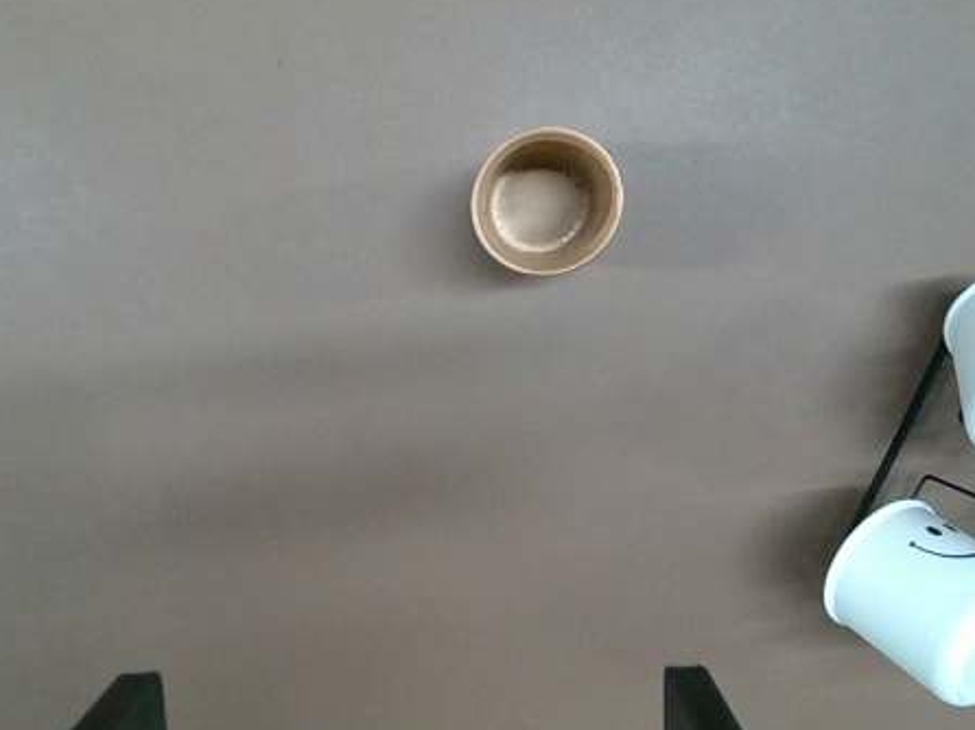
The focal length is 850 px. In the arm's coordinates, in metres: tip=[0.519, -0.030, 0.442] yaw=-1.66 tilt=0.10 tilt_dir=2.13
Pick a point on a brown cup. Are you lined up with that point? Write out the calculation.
Brown cup: pixel (545, 195)
Going straight down, the gripper lands at: (504, 347)
Offset right in the picture: about 0.029 m
Offset up in the picture: about 0.104 m
Picture right, in the arm's axes = (cos(yaw), sin(yaw)) = (cos(-1.66), sin(-1.66)) = (-0.089, -0.996)
Picture up, in the arm's axes = (-sin(yaw), cos(yaw)) = (0.996, -0.089)
Move = offset right * picture right + offset up * picture up = 0.029 * (-0.089, -0.996) + 0.104 * (0.996, -0.089) = (0.101, -0.038) m
Goal = tip + move = (0.519, -0.030) + (0.101, -0.038) = (0.620, -0.068) m
Distance to move = sqrt(0.101^2 + (-0.038)^2) = 0.108 m
Lined up (within 0.02 m)? 0.108 >= 0.02, so no
